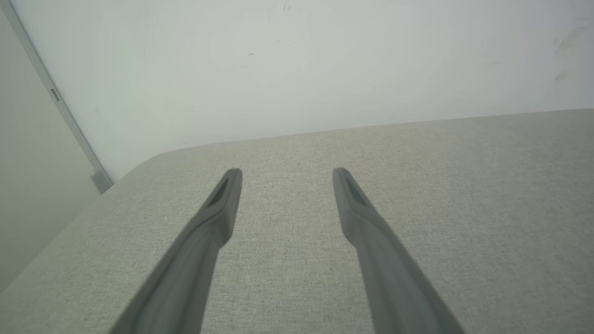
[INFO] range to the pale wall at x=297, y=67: 60.8cm.
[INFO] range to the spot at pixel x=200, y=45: 58.5cm.
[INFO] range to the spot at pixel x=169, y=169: 44.4cm.
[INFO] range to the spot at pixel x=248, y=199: 31.7cm.
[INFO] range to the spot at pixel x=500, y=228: 22.6cm.
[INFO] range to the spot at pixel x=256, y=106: 66.8cm.
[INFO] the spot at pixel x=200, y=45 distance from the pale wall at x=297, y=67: 26.0cm.
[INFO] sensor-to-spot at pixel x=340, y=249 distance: 23.5cm.
